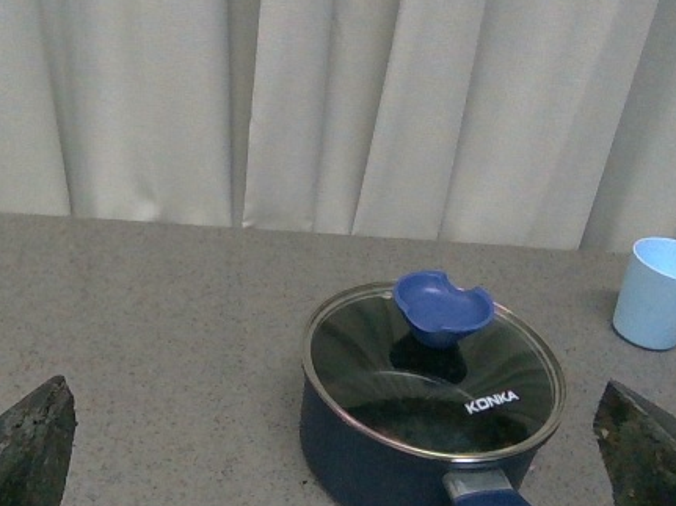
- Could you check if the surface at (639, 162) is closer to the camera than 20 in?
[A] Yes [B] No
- [B] No
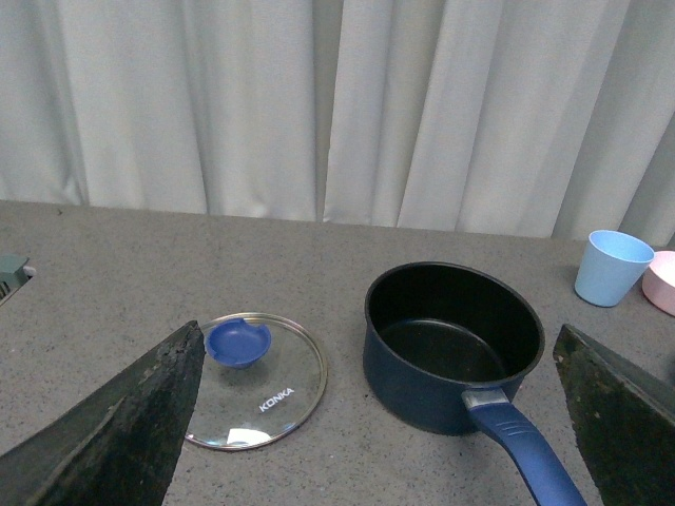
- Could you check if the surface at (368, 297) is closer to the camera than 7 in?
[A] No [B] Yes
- [A] No
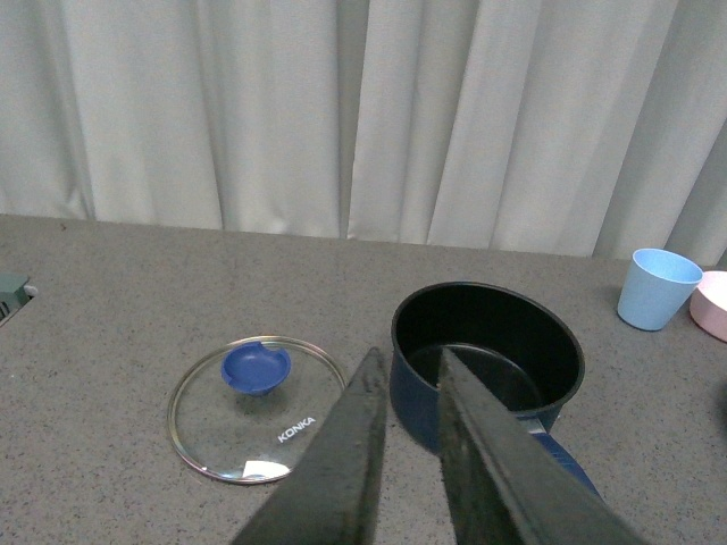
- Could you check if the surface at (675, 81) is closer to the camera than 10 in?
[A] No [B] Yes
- [A] No
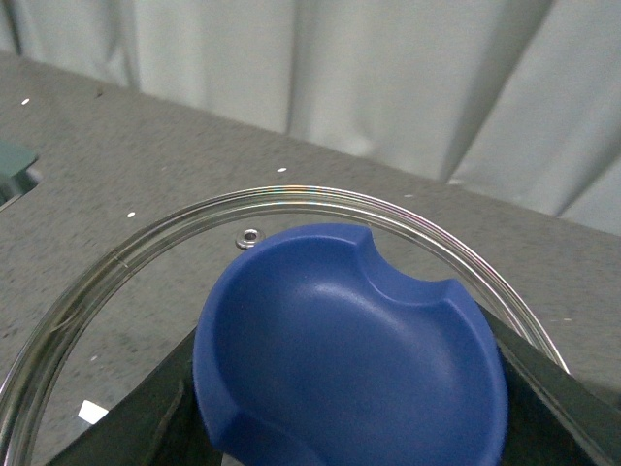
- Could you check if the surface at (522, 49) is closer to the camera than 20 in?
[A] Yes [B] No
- [A] Yes
